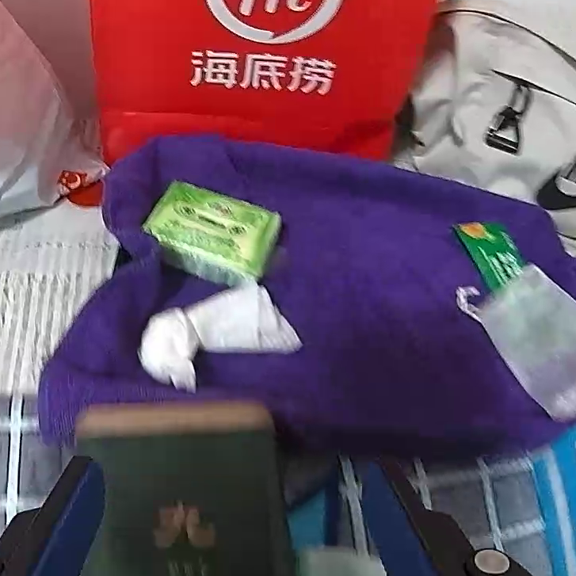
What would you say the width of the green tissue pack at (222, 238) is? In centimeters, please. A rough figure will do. I'd say 8 centimeters.
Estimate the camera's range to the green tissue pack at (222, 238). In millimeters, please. Depth: 282 millimeters.
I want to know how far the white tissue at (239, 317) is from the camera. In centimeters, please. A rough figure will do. Roughly 27 centimeters.
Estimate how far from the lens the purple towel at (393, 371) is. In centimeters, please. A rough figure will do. 28 centimeters from the camera.
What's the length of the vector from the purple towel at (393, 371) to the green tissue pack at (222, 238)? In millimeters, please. That's roughly 127 millimeters.
